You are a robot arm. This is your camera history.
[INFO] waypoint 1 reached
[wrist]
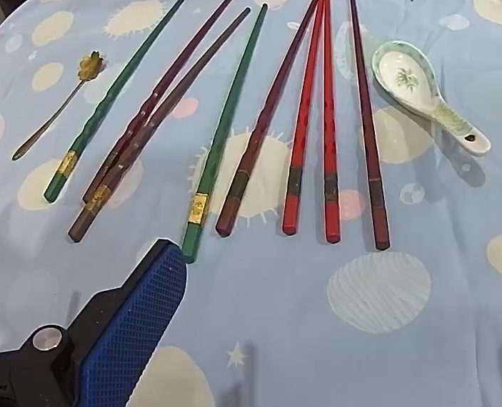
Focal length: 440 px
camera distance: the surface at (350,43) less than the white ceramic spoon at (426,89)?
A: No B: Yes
A
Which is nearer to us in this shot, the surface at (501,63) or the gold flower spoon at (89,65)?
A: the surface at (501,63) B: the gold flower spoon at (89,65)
A
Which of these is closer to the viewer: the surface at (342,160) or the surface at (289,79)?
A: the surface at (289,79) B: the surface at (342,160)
B
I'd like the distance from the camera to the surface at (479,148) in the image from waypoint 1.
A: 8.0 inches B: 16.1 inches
A
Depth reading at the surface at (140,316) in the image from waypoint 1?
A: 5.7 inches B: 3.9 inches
B
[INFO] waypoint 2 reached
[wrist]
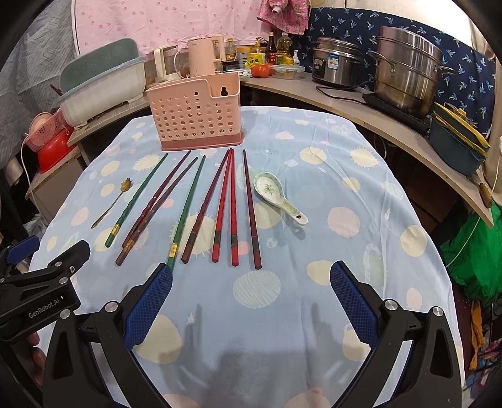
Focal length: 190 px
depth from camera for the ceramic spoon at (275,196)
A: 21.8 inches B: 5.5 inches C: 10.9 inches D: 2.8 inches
C
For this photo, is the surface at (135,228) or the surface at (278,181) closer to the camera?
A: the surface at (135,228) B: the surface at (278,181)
A
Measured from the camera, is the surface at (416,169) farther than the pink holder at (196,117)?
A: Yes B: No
A
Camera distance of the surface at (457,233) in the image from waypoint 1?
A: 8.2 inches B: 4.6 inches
A
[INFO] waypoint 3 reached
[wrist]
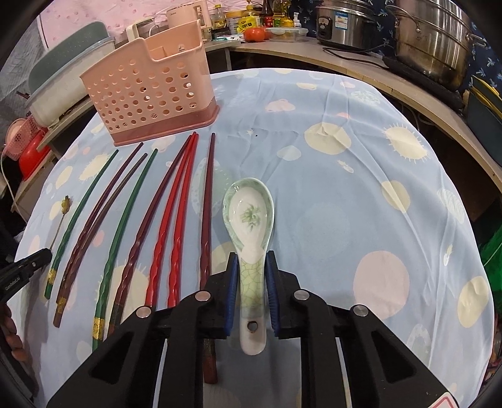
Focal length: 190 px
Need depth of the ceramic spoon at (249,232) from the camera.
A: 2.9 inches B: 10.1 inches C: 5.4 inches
C
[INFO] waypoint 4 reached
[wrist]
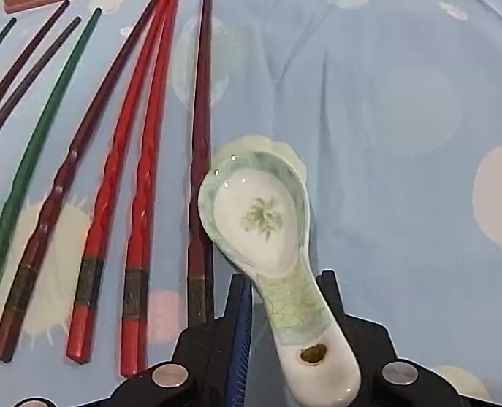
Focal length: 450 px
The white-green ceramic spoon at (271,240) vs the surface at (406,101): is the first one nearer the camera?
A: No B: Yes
B
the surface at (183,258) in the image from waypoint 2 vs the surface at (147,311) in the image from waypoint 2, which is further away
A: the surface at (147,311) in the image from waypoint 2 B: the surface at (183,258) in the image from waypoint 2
B
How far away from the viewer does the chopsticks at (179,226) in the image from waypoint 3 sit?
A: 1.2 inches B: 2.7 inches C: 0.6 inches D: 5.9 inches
D
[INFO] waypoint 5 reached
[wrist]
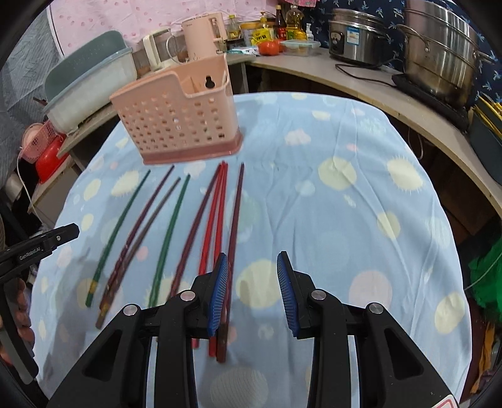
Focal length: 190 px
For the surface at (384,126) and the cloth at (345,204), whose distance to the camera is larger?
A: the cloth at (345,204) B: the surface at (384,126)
B
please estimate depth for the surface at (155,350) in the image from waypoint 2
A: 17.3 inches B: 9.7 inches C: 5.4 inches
C
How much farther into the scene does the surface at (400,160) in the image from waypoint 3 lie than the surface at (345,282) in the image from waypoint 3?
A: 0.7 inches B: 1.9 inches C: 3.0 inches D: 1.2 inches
B
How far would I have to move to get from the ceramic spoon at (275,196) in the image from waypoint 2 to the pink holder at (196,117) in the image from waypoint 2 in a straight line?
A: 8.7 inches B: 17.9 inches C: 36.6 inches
A
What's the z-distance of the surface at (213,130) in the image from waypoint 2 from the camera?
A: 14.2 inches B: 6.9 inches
A
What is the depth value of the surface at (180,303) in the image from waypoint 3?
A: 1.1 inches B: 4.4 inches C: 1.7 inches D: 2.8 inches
D
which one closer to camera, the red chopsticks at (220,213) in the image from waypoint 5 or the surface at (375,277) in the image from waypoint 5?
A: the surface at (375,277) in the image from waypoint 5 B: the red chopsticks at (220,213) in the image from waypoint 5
A
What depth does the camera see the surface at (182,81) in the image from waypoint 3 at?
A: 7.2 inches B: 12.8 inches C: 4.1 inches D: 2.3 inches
A
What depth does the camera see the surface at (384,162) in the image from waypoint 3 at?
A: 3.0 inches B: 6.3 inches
B
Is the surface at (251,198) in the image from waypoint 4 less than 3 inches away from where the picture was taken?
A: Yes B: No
B
